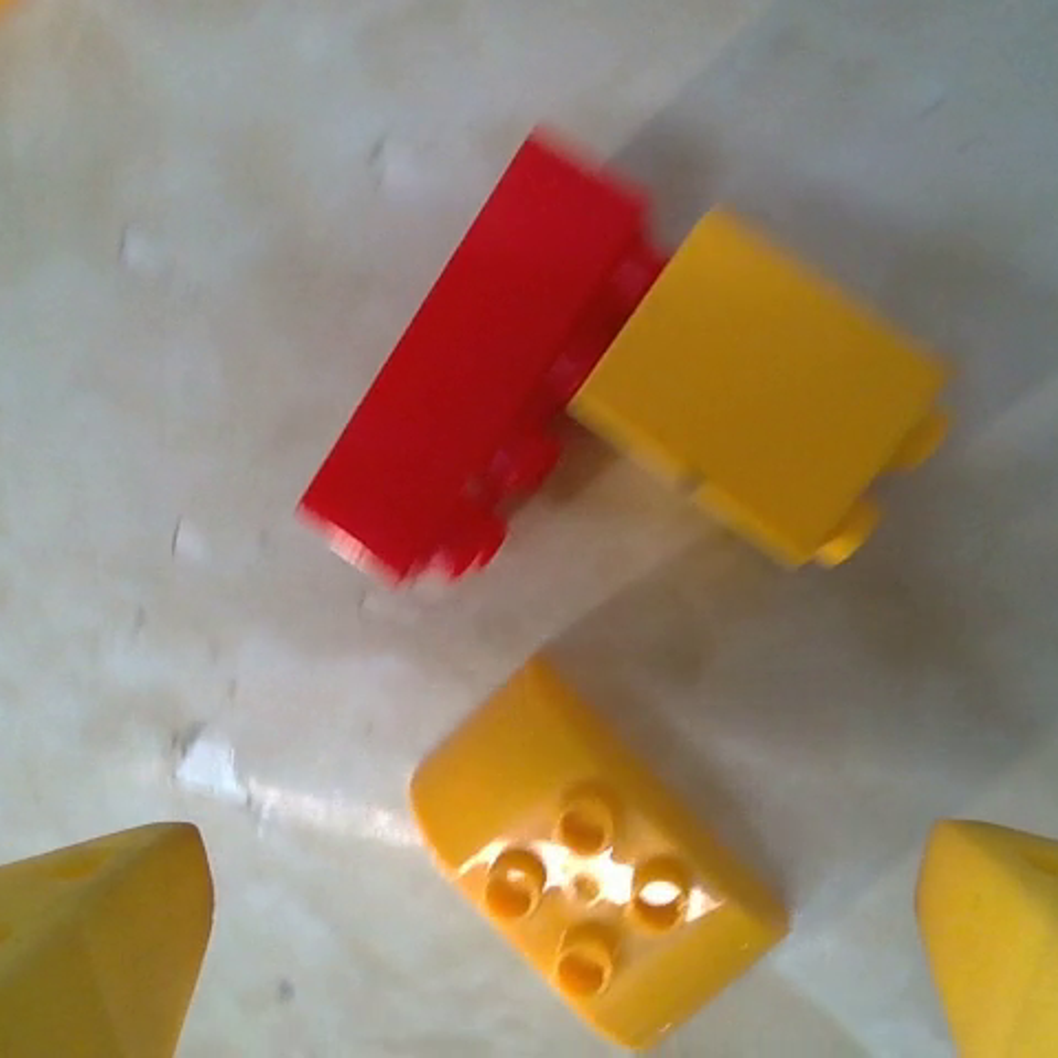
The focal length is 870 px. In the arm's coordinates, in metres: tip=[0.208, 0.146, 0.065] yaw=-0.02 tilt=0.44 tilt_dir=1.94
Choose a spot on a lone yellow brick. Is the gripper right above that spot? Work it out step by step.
Lone yellow brick: at (594, 893)
Going straight down, the gripper lands at: (611, 750)
Gap right in the picture ≈ -0.002 m
Gap up in the picture ≈ -0.021 m
Picture right, in the arm's axes = (cos(yaw), sin(yaw)) = (cos(-0.02), sin(-0.02)) = (1.000, -0.020)
Picture up, in the arm's axes = (-sin(yaw), cos(yaw)) = (0.020, 1.000)
Move = gap right × picture right + gap up × picture up = -0.002 × (1.000, -0.020) + (-0.021) × (0.020, 1.000) = (-0.002, -0.021) m
Target = tip + move = (0.208, 0.146) + (-0.002, -0.021) = (0.206, 0.125) m
Distance to move = √((-0.002)² + (-0.021)²) = 0.021 m
Lined up (within 0.02 m)? 0.021 ≥ 0.02, so no
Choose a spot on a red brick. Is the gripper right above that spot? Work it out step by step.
Red brick: at (483, 375)
Going straight down, the gripper lands at: (611, 750)
Gap right in the picture ≈ -0.016 m
Gap up in the picture ≈ 0.057 m
Picture right, in the arm's axes = (cos(yaw), sin(yaw)) = (cos(-0.02), sin(-0.02)) = (1.000, -0.020)
Picture up, in the arm's axes = (-sin(yaw), cos(yaw)) = (0.020, 1.000)
Move = gap right × picture right + gap up × picture up = -0.016 × (1.000, -0.020) + 0.057 × (0.020, 1.000) = (-0.015, 0.057) m
Target = tip + move = (0.208, 0.146) + (-0.015, 0.057) = (0.193, 0.203) m
Distance to move = √((-0.015)² + 0.057²) = 0.059 m
Lined up (within 0.02 m)? 0.059 ≥ 0.02, so no
